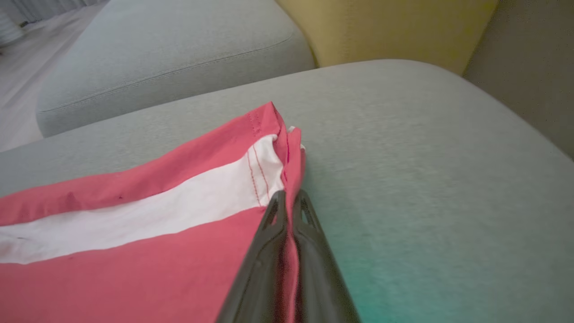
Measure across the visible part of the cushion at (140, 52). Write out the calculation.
True span ≈ 52.2 cm
Opposite edges: (49, 76), (286, 15)
Span in pixels = √((286 - 49)² + (76 - 15)²) = 245 px
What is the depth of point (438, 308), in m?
0.110
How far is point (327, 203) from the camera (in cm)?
15.2
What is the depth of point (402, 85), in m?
0.243
